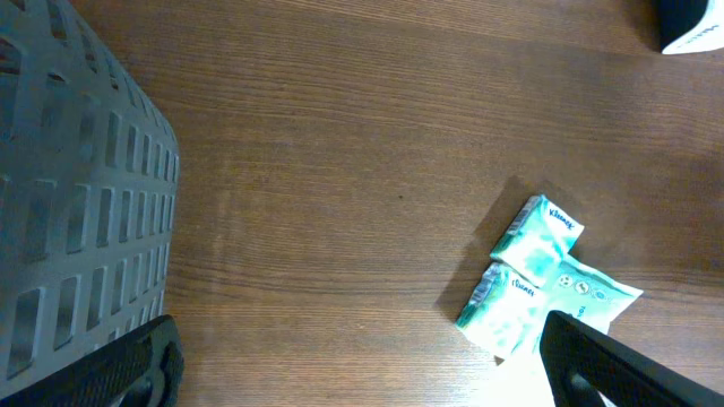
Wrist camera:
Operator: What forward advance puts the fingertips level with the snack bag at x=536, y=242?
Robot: Around 22.3 cm
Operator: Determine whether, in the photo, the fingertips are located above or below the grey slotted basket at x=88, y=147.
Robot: Below
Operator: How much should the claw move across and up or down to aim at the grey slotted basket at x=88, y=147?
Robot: Left by 11.1 cm, up by 2.8 cm
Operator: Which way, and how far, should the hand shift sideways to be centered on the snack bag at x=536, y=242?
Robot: Right by 16.3 cm
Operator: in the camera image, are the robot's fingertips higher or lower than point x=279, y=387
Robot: Higher
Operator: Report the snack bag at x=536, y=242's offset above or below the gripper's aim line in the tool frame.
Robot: Down by 11.1 cm
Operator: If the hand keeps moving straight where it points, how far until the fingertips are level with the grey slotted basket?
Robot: Around 7.2 cm
